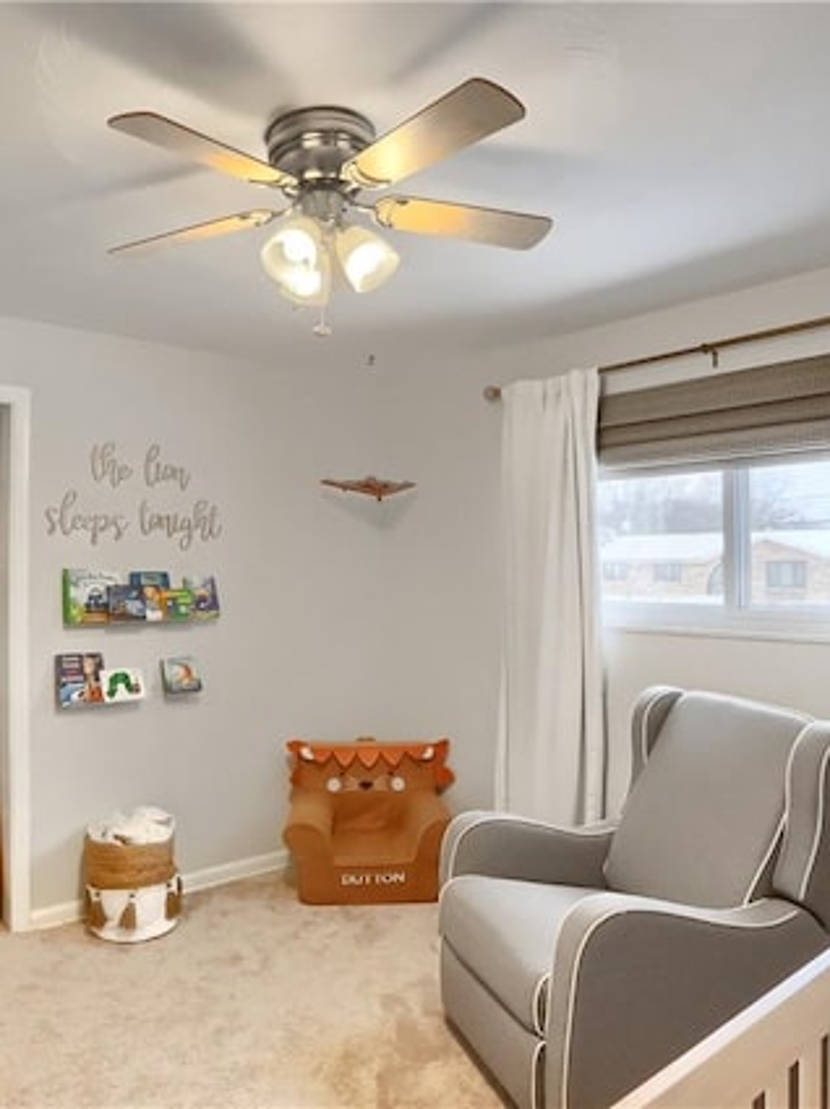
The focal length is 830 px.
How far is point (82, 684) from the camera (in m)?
3.215
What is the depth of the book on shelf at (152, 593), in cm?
338.7
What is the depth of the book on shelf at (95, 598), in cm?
324.2
